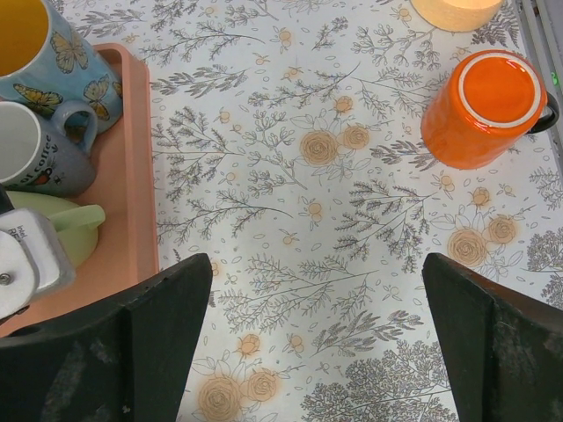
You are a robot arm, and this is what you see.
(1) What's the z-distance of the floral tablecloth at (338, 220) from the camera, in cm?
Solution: Maybe 38.2 cm.
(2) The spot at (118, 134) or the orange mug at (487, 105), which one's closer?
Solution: I'd say the orange mug at (487, 105).
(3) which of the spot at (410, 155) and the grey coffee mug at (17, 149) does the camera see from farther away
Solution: The spot at (410, 155) is further.
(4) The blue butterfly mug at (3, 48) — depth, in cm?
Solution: It's about 34.3 cm away.
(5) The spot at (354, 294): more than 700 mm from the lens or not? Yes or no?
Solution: no
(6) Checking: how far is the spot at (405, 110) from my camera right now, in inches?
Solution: Maybe 15.7 in.
